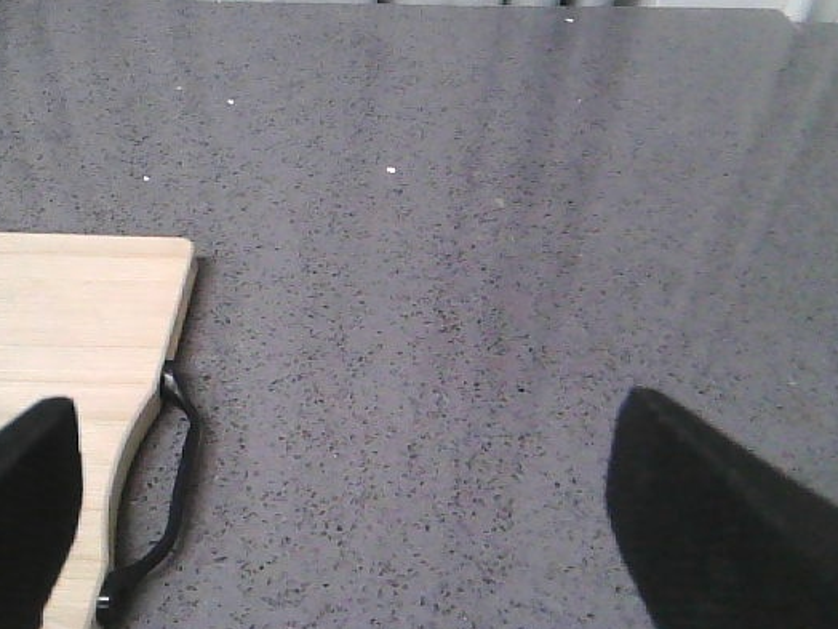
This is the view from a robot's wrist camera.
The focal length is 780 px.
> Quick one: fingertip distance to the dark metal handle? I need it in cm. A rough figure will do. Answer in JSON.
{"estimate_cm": 21}
